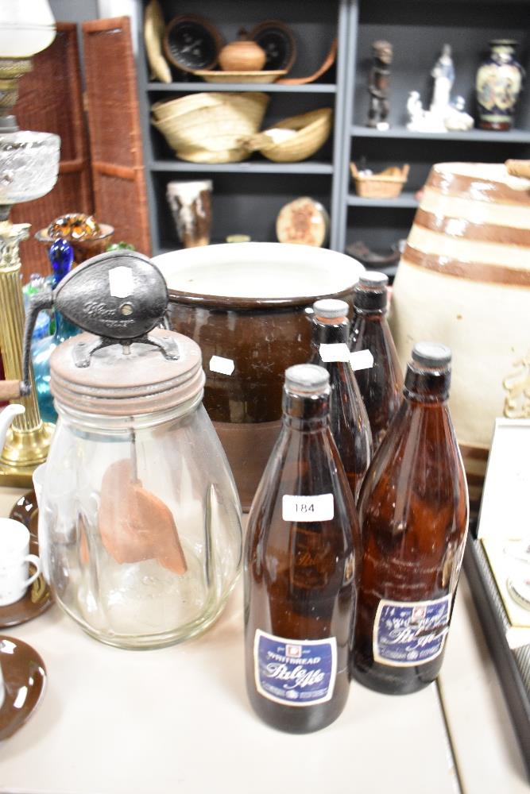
I need the width of the amber glass beer bottle near (301,567). Use centimeters. Just the number. -> 9.0
I need the width of the glass butter churn jar near (134,468). Use centimeters. Just the number. -> 16.5
real length of the brown ceramic crock pot near (251,333) in centimeters? Just the number. -> 26.7
Longest visible extent of the glass butter churn jar near (134,468) in centimeters? Just the number. -> 36.2
How long is the amber glass beer bottle near (301,567) physically in centimeters? Just the number. -> 30.3
